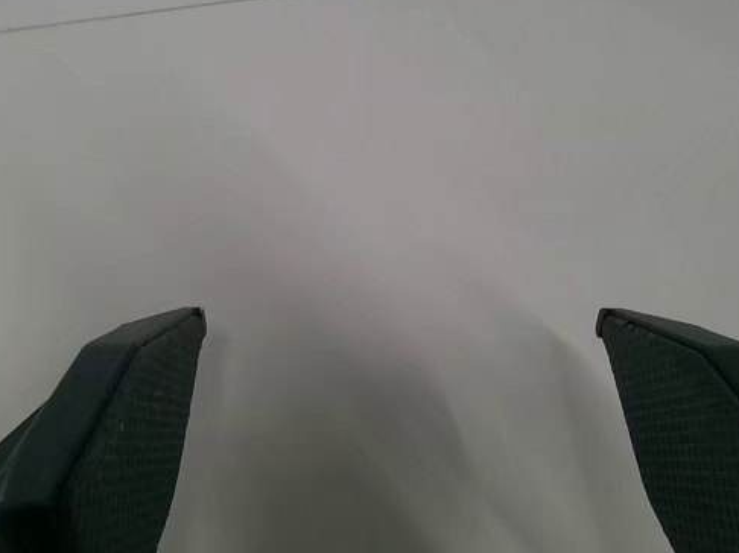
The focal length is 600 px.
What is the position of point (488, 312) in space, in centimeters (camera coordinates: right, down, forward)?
(2.6, 0.8, 13.2)

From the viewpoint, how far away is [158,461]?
7.8 centimetres

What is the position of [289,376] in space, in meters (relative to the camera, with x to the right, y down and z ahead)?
(-0.015, 0.019, 0.116)

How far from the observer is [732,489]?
68 mm

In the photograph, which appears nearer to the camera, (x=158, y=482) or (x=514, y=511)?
(x=158, y=482)

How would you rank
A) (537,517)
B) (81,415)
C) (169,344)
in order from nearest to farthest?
1. (81,415)
2. (169,344)
3. (537,517)

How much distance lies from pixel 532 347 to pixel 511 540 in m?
0.04

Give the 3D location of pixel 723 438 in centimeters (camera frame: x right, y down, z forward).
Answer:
(4.1, 1.9, 7.0)

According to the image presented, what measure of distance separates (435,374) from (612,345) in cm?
3.7

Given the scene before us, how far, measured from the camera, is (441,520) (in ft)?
0.35

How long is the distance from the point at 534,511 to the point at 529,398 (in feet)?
0.07

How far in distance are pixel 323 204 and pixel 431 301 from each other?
35 millimetres

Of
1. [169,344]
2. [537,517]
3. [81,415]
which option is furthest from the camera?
[537,517]

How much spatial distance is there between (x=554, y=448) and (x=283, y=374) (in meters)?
0.05

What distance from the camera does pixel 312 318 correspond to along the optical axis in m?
0.13

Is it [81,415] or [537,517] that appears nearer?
[81,415]

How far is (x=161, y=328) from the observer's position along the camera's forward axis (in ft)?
0.28

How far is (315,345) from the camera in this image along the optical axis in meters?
0.12

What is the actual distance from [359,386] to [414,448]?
1.6cm

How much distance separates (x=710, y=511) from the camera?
7.1 cm

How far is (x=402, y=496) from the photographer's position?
109 mm

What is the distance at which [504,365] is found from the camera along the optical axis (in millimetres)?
125
